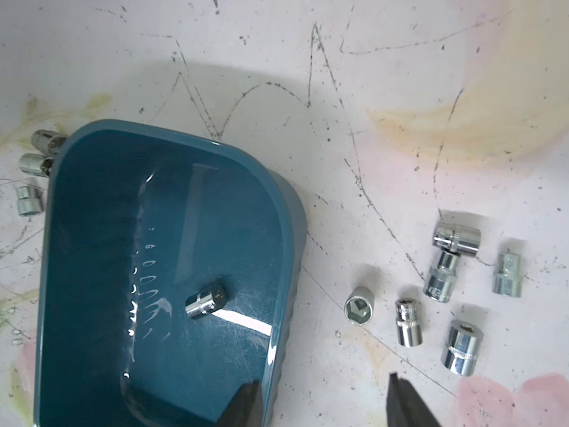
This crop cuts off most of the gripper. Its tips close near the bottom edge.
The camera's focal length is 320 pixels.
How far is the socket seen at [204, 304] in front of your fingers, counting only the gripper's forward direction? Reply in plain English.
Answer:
Close to 0.121 m.
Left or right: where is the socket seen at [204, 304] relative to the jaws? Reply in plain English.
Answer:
Going by the photo, left.
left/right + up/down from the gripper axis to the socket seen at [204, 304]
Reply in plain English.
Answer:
The gripper should go 0.087 m to the left and 0.070 m down.
